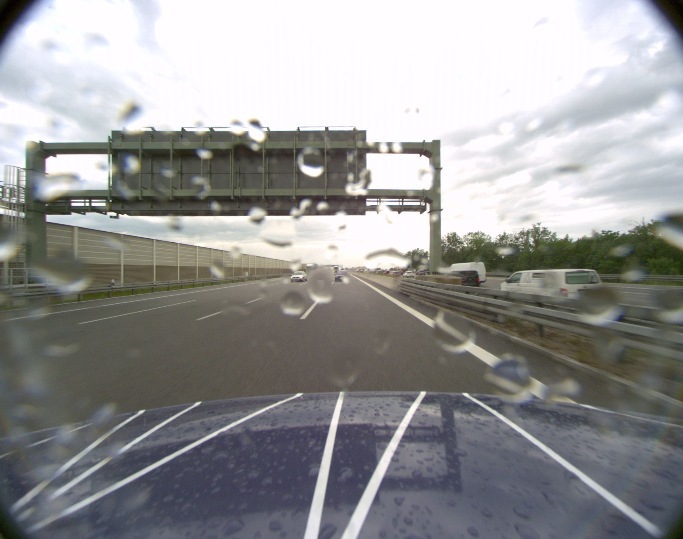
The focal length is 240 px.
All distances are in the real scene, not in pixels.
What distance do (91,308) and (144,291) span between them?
488 inches

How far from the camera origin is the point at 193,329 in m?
7.09

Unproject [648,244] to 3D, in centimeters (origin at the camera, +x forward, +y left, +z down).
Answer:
(5205, -6625, -593)

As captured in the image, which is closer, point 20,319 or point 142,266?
point 20,319

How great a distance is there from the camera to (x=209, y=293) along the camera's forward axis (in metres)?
19.3

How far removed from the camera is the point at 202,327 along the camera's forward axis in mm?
7420

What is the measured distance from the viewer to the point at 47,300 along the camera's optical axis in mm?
15500

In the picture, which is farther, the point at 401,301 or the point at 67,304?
the point at 67,304

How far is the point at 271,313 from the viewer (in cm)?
941

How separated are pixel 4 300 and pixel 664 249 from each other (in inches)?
3831

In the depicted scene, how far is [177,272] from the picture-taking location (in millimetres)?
31247

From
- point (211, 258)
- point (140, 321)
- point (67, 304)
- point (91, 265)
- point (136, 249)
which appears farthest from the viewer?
point (211, 258)

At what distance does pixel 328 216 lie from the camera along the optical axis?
16912 millimetres

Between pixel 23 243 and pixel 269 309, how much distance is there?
65.1 ft

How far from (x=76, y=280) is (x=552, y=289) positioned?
106 feet

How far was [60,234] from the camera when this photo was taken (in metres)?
18.5

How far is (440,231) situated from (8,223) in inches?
1016

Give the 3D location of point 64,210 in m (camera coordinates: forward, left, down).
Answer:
(16.09, 18.65, -4.12)

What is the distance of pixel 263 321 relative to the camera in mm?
8014

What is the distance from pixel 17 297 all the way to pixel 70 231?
932 cm

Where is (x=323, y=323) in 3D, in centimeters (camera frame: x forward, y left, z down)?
(754, 61, 160)

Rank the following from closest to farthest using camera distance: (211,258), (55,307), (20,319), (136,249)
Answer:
(20,319) → (55,307) → (136,249) → (211,258)

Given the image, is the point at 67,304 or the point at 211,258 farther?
the point at 211,258
